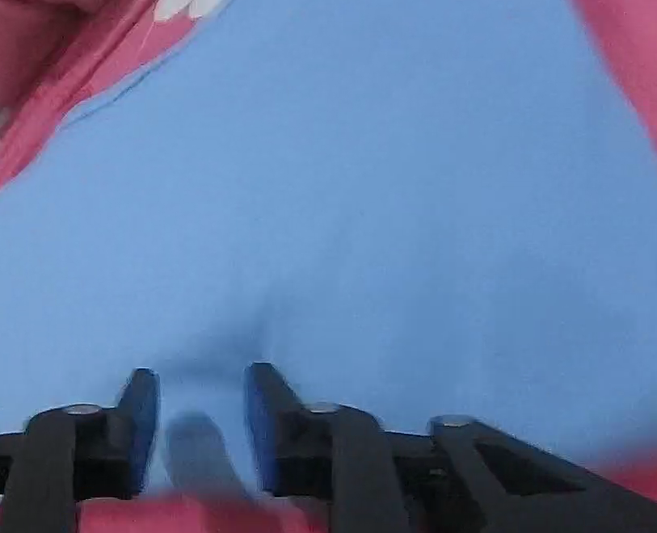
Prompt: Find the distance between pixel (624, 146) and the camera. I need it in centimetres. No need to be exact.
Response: 12 cm

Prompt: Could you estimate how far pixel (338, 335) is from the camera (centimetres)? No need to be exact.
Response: 15 cm

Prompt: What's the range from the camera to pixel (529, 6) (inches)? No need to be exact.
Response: 6 in

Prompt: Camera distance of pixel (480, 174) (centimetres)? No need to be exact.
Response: 15 cm

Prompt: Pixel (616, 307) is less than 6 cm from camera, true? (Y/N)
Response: N

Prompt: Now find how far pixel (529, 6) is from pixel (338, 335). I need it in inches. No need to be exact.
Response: 4 in

